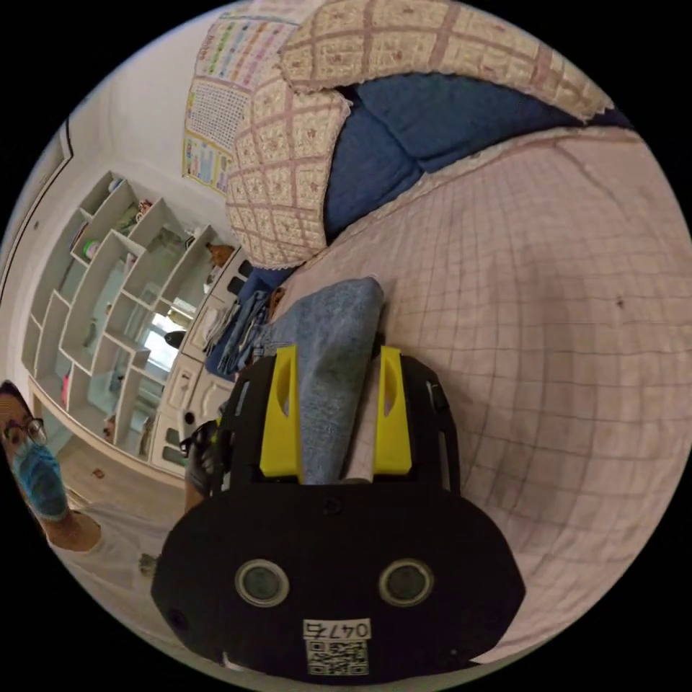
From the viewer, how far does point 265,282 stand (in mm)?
1182

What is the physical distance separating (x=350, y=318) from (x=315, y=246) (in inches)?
22.93

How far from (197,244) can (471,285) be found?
2.012 metres

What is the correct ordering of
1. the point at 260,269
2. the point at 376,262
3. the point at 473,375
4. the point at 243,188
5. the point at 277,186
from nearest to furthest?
the point at 473,375
the point at 376,262
the point at 277,186
the point at 243,188
the point at 260,269

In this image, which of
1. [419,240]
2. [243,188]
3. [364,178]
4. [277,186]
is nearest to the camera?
[419,240]

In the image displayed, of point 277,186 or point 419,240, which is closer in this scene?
point 419,240

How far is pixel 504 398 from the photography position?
0.357ft

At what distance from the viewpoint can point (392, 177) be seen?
386mm

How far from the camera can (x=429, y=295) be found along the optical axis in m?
0.207

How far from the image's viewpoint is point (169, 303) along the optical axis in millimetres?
1211

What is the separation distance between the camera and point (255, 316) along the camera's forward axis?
35.07 inches

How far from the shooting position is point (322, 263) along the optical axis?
0.593m

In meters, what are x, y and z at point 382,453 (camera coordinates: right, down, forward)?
(0.013, 0.036, 0.065)

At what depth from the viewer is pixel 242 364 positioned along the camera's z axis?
0.828m

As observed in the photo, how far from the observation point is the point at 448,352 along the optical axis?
6.33 inches

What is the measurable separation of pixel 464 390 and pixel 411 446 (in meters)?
0.096

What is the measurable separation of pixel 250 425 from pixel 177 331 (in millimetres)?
1883

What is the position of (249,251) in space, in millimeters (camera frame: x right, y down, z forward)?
(-558, -564, 1008)

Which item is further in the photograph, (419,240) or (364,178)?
(364,178)

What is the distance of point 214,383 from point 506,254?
1.811m

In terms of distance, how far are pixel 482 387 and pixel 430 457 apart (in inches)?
3.69

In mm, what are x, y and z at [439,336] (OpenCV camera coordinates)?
(86, -12, 175)

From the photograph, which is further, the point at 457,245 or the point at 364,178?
the point at 364,178
